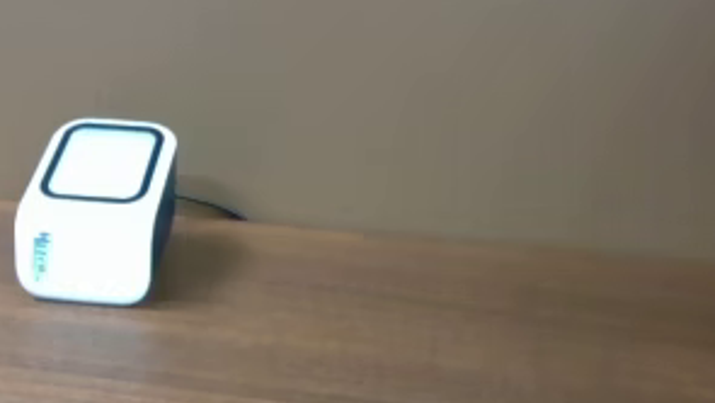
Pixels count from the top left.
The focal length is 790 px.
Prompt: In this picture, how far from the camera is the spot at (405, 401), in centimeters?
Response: 43.2 centimeters

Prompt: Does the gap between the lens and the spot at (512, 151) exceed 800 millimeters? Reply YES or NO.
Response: NO

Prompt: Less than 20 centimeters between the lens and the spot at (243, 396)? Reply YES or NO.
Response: NO

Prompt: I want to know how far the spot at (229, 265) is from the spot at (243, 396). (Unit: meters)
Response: 0.159 meters

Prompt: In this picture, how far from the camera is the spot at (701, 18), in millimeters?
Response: 573 millimeters

